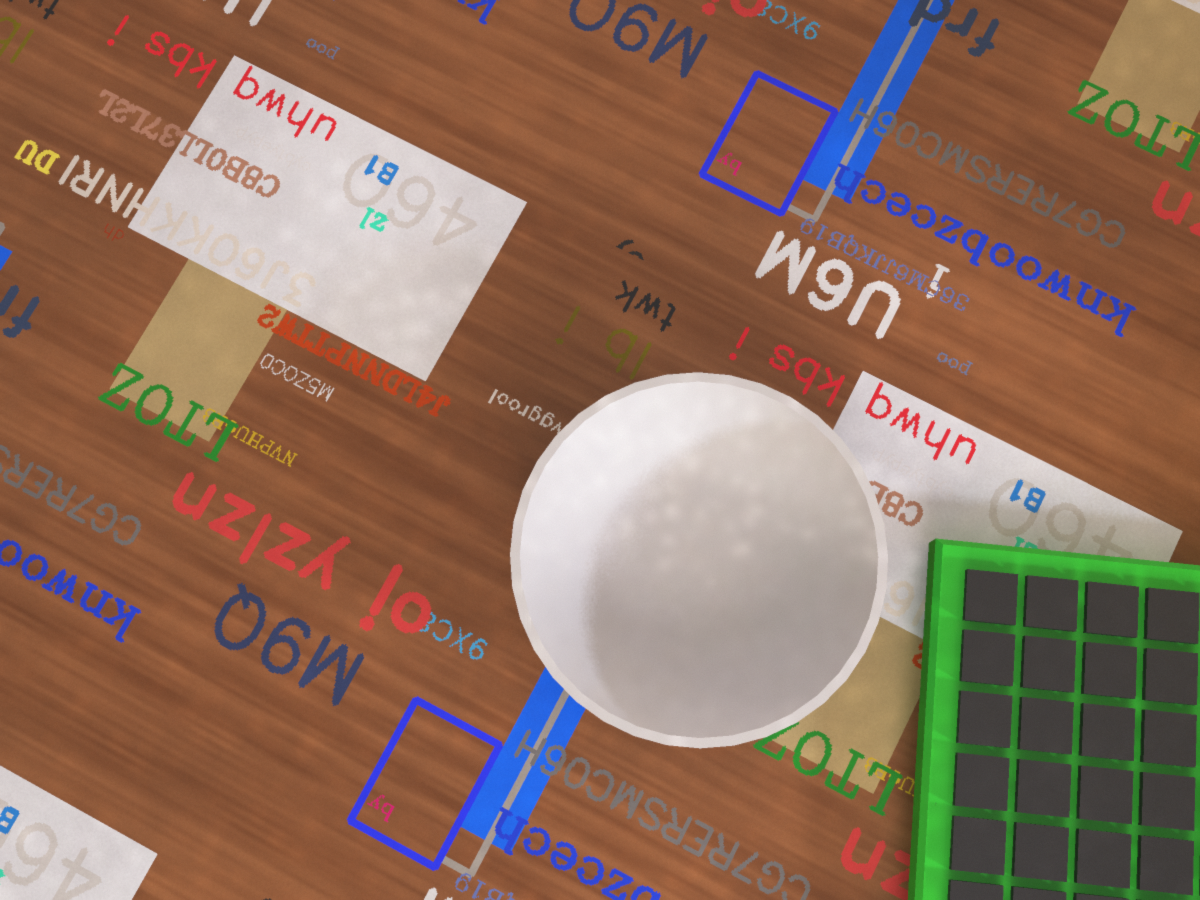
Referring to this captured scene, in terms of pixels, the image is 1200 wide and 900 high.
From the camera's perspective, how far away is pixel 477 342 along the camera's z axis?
1.646 ft

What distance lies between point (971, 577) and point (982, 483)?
3.8 centimetres

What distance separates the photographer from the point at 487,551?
0.488 meters

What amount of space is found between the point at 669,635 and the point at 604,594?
0.081 ft

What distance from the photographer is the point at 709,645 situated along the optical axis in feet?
1.567

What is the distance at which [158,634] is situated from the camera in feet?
1.581

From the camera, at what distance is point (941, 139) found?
1.696 feet

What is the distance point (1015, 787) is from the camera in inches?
18.08

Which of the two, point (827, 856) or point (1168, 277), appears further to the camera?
point (1168, 277)

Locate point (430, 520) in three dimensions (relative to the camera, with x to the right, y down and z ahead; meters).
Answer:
(-0.056, 0.023, 0.490)

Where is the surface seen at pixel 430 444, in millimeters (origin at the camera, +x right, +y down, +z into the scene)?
(-56, -2, 495)

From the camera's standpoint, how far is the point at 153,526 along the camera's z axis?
489 mm

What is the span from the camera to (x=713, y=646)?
0.478 metres

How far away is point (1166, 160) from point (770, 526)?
0.625 feet

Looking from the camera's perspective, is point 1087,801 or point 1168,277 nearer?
point 1087,801

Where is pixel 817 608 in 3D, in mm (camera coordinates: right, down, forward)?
(69, 50, 473)

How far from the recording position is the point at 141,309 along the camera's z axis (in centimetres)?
50.4

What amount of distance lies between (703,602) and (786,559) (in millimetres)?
30

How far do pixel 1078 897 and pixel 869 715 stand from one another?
81 millimetres

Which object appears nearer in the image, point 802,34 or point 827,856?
point 827,856

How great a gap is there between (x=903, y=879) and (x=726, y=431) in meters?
0.151
